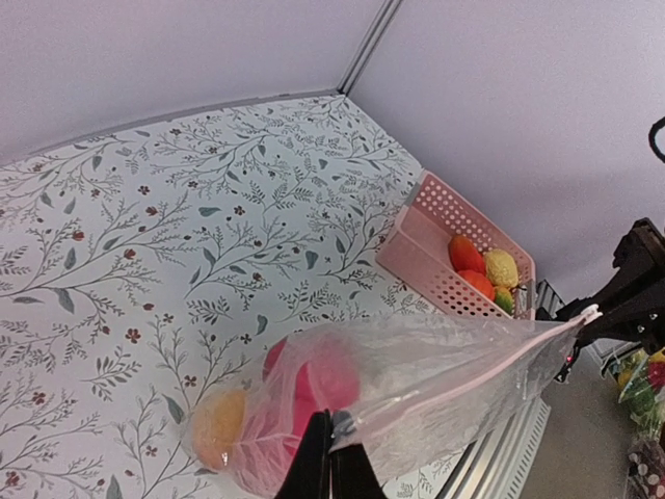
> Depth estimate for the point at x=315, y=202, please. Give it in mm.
579 mm.
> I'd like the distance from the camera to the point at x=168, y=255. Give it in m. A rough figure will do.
About 0.41 m.
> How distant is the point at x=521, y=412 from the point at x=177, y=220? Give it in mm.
It comes to 615 mm.
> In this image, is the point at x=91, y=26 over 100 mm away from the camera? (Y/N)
Y
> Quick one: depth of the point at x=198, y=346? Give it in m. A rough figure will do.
That's 0.36 m.
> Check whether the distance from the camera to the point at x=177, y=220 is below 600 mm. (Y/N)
Y
